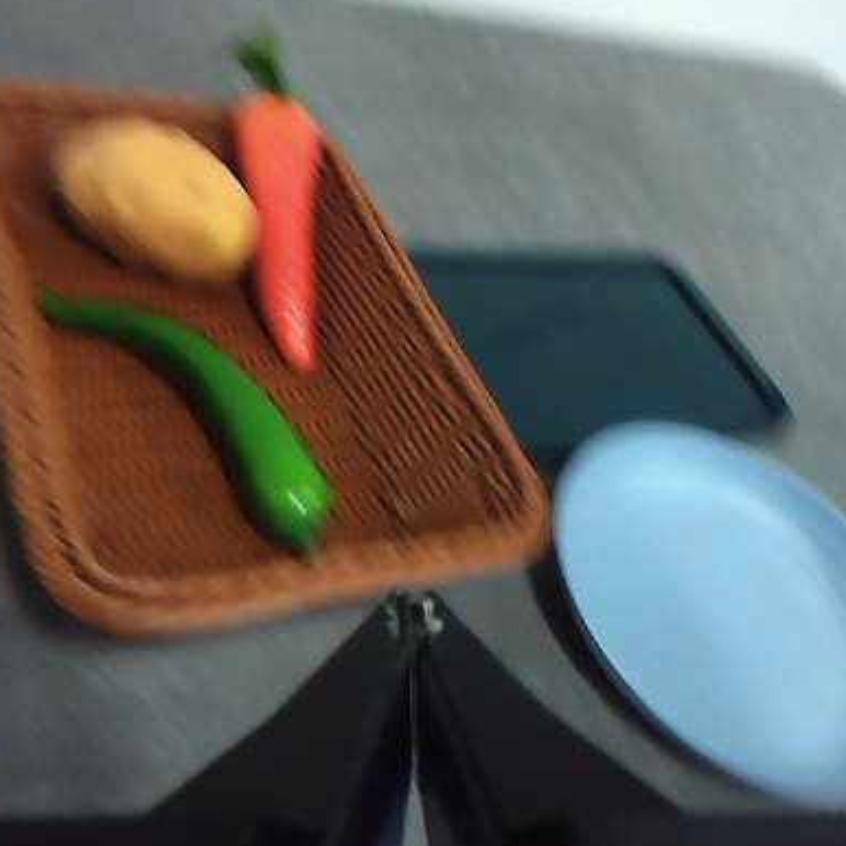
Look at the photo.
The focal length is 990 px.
- How far is the yellow-tan potato @ (158, 196) from where the fingertips are (centimeters)?
- ~34.8 cm
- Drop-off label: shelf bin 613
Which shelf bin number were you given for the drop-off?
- The drop-off is shelf bin 613.
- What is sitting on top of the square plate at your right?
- The plate is round, and it's empty.
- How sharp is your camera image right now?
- It is blurry, especially towards the edges.
- alignment move for the carrot @ (281, 204) (centimeters)?
- 6.3 cm to the left and 0.4 cm up
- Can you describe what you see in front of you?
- A brown woven basket on a grey surface holds a potato, a carrot and a green pepper. To its right are a dark flat rectangular item and a light blue plate. The black tips of my gripper are at the bottom of the view.
